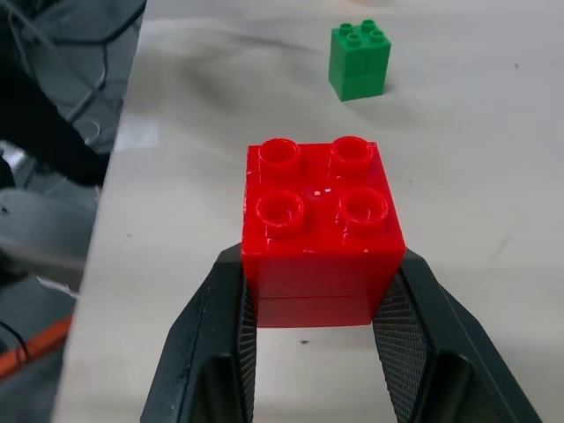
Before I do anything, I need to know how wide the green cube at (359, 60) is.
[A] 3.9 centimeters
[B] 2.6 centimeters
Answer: A
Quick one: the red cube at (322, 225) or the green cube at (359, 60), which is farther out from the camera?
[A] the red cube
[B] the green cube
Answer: B
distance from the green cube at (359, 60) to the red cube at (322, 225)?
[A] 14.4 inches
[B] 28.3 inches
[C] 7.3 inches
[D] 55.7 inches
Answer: C
